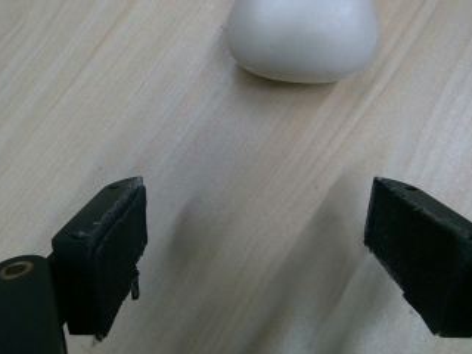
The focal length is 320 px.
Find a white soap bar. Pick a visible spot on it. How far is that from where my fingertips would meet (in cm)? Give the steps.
Where the fingertips would meet: at (256, 198), depth ≈ 11.4 cm
White soap bar: at (301, 40), depth ≈ 10.3 cm
Forward = object depth - fingertip depth = 10.3 - 11.4 = -1.1 cm
Right of the fingertips ≈ 1.4 cm
Down from the fingertips ≈ -5.1 cm
Straight-line distance = √(forward² + right² + down²) = √((-1.1)² + 1.4² + (-5.1)²) = 5.4 cm
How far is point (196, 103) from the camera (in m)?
0.131
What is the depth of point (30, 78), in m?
0.140
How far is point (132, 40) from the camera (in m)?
0.139
